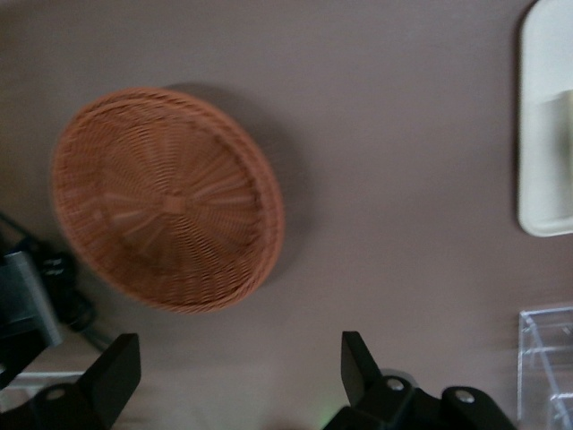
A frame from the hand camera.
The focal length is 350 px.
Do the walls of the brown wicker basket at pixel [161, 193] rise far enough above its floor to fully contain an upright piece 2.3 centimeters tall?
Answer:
Yes.
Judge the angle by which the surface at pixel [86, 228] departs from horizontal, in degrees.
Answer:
~59°.
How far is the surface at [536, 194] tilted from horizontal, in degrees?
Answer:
~2°.
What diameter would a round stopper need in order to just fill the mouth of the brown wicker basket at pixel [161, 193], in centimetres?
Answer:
~27.2 centimeters.
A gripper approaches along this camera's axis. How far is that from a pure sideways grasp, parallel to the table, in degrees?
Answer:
~66°.
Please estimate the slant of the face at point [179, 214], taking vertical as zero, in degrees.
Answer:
~89°.
